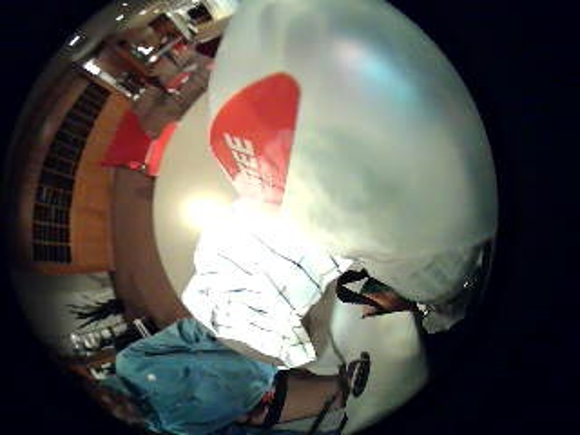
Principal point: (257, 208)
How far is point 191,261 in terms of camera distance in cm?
30.7

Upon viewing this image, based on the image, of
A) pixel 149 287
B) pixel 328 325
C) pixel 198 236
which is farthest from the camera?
pixel 149 287

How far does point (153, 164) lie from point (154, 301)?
168.2cm

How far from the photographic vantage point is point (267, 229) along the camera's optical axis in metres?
0.253

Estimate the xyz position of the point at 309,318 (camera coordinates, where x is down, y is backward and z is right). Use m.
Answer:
(0.216, -0.217, 0.101)

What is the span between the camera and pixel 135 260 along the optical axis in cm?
147.1

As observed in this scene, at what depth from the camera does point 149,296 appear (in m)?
1.343

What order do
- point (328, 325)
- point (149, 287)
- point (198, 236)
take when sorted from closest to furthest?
point (328, 325) → point (198, 236) → point (149, 287)

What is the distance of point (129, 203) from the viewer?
1638 mm

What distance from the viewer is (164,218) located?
0.362 meters

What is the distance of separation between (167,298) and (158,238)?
1532 millimetres

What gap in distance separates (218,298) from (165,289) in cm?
162.0

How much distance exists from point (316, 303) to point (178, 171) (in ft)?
1.561

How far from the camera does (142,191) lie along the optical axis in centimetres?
158.4

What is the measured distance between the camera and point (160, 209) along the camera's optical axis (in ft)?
1.226

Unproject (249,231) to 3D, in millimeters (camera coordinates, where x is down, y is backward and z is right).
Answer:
(43, -258, -15)

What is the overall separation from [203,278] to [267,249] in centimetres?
15.4

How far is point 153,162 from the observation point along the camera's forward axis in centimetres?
96.6

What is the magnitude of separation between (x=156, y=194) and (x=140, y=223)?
5.502 ft

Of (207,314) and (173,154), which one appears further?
(173,154)

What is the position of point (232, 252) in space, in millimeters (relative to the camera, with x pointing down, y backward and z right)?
(86, -258, -46)

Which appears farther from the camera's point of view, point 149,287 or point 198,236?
point 149,287
